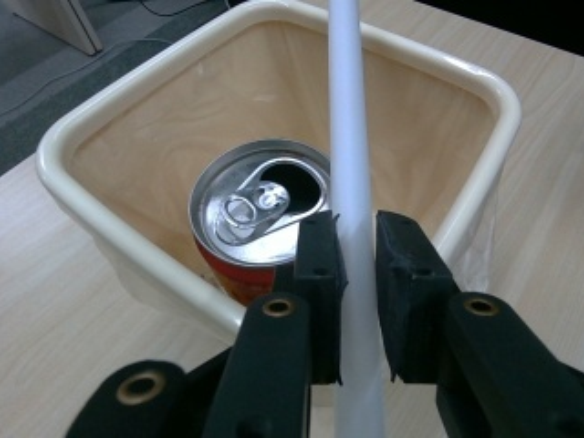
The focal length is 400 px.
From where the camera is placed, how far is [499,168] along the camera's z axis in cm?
14.9

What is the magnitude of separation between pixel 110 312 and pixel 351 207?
0.793 feet

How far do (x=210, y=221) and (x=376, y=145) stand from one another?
149 mm

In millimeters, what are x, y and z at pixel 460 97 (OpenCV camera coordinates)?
(83, -60, 188)

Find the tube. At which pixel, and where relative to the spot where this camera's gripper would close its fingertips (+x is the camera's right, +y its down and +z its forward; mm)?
(351, 137), offset (-1, -32, 7)

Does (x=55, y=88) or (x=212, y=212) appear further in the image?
(x=55, y=88)

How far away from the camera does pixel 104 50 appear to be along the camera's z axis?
157.4cm

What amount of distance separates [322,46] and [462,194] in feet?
0.424

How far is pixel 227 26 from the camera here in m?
0.212

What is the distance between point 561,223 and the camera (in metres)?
0.295

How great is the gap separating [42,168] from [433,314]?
0.488 ft

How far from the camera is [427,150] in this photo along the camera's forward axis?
22.6 cm

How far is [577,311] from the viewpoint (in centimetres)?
25.7

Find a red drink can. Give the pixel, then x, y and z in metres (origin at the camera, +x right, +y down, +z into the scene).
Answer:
[258, 214], at (-0.011, -0.002, 0.137)

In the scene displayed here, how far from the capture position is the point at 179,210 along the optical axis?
0.799ft

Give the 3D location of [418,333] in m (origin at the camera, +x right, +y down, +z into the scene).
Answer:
(0.025, 0.022, 0.075)

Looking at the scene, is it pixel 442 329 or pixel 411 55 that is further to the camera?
pixel 411 55

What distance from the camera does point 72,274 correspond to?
306mm

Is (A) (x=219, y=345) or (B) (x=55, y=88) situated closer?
(A) (x=219, y=345)
